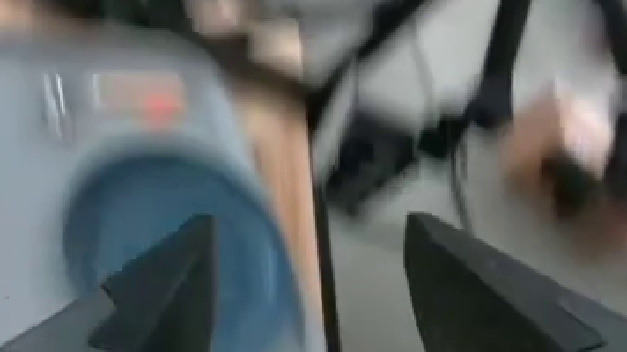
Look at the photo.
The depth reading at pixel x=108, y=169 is 23.2 inches.
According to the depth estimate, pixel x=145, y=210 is 23.6 inches from the camera.
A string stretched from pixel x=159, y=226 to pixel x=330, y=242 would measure 9.5 inches.
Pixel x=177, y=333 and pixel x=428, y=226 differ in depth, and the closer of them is pixel x=177, y=333.
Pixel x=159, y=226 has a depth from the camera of 23.6 inches.
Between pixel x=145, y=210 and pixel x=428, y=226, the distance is 21.1 inches.
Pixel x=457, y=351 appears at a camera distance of 3.5 inches.
